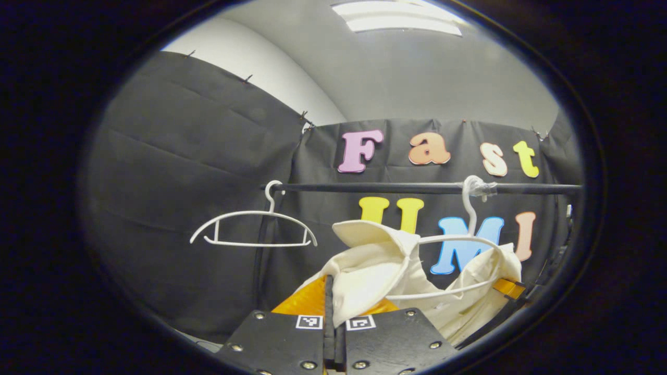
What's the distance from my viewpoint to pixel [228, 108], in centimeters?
78.2 cm.
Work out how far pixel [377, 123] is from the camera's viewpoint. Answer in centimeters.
100.4 cm.
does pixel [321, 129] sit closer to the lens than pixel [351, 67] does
Yes.
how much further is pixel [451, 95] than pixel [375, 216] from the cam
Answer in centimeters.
52.2 cm.
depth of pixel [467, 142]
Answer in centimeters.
68.9 cm.
